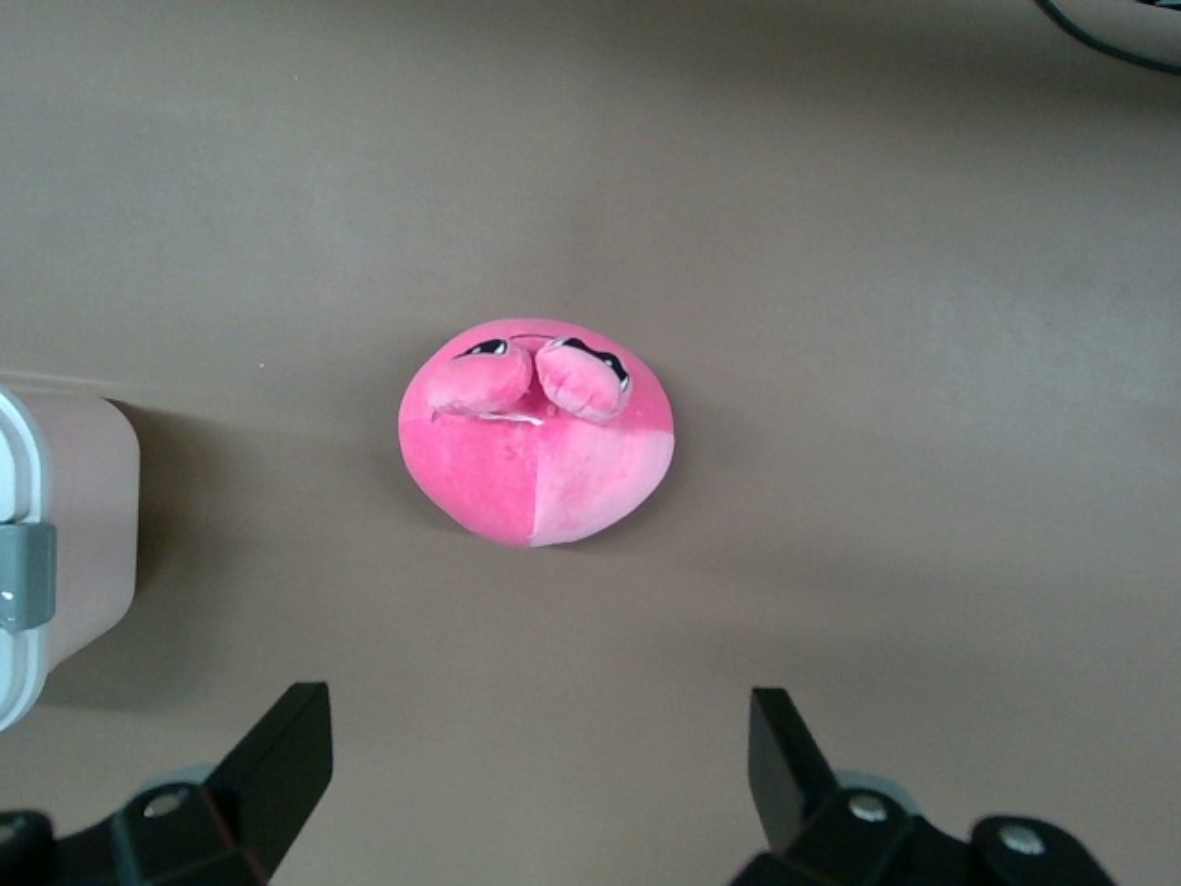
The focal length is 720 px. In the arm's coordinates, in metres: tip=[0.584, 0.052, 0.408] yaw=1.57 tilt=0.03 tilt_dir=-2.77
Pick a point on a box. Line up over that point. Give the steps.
Box: at (65, 538)
Where the gripper would land: (579, 502)
Gap right in the image: about -0.329 m
Gap up in the image: about -0.018 m
Image right, in the arm's axes = (cos(yaw), sin(yaw)) = (cos(1.57), sin(1.57)) = (0.001, 1.000)
Image up, in the arm's axes = (-sin(yaw), cos(yaw)) = (-1.000, 0.001)
Move = gap right * image right + gap up * image up = -0.329 * (0.001, 1.000) + (-0.018) * (-1.000, 0.001) = (0.018, -0.329) m
Target = tip + move = (0.584, 0.052) + (0.018, -0.329) = (0.602, -0.277) m
Length of the move = sqrt(0.018^2 + (-0.329)^2) = 0.329 m
Already lined up (within 0.02 m)? 0.329 >= 0.02, so no
